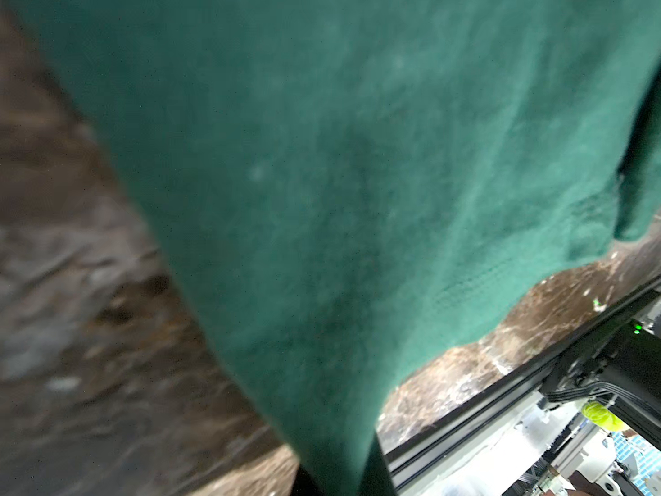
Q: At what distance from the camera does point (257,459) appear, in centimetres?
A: 8.7 cm
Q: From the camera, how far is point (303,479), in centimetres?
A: 6.5 cm
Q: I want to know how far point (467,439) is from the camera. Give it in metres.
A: 0.216 m
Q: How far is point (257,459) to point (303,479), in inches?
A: 1.1 in
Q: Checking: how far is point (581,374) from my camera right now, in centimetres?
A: 26.5 cm
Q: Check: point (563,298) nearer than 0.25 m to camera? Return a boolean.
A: true
